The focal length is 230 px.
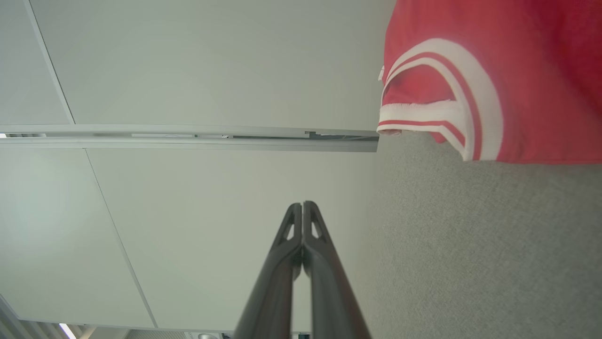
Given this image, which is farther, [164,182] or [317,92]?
[164,182]

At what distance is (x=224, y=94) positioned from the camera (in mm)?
709

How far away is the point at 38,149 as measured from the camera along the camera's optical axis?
0.80 m

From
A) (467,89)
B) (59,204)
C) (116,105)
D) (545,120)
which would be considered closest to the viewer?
(545,120)

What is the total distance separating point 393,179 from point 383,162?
0.198ft

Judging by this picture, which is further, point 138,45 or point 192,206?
point 192,206

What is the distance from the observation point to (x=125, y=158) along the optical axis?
81.2 cm

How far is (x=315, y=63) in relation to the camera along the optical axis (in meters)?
0.66

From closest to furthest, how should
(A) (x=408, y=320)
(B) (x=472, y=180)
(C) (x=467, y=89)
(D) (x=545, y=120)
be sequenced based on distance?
(D) (x=545, y=120) < (C) (x=467, y=89) < (B) (x=472, y=180) < (A) (x=408, y=320)

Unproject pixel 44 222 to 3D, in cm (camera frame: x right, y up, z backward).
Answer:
(-109.0, -15.7, -93.9)

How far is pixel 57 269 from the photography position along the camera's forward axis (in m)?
1.05

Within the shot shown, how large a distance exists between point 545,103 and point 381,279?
0.33 metres

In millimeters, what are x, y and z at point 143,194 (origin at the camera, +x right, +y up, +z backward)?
(-593, -32, -870)

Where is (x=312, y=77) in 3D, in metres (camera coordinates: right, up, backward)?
(0.035, 0.319, -0.676)

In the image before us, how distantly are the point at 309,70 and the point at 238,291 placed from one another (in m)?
0.96

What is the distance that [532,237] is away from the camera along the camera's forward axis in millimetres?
138

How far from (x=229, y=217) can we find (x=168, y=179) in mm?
258

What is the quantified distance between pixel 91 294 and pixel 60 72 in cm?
103.5

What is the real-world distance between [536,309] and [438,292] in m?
0.10

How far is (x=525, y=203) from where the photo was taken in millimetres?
143

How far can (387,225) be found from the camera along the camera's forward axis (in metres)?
0.35

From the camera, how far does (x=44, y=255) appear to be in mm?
1019

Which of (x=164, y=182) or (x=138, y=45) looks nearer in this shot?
(x=138, y=45)
